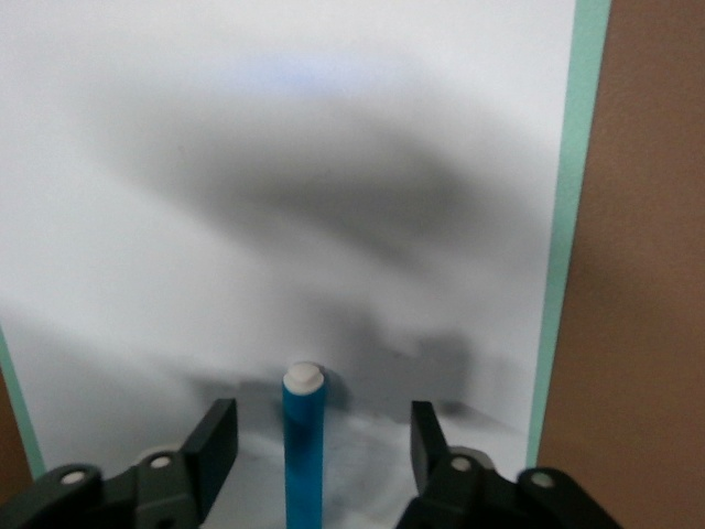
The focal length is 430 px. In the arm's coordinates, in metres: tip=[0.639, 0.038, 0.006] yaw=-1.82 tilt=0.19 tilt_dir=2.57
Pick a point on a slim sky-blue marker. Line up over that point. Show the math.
Slim sky-blue marker: pixel (303, 442)
Spot straight below the gripper: (327, 421)
Offset right in the image: about -0.009 m
Offset up in the image: about -0.006 m
Image right, in the arm's axes = (cos(yaw), sin(yaw)) = (cos(-1.82), sin(-1.82)) = (-0.247, -0.969)
Image up, in the arm's axes = (-sin(yaw), cos(yaw)) = (0.969, -0.247)
Move = offset right * image right + offset up * image up = -0.009 * (-0.247, -0.969) + (-0.006) * (0.969, -0.247) = (-0.004, 0.010) m
New position = tip + move = (0.639, 0.038) + (-0.004, 0.010) = (0.635, 0.048) m
Distance to move = sqrt((-0.004)^2 + 0.010^2) = 0.011 m
Lined up before moving (within 0.02 m)? 0.011 < 0.02, so yes
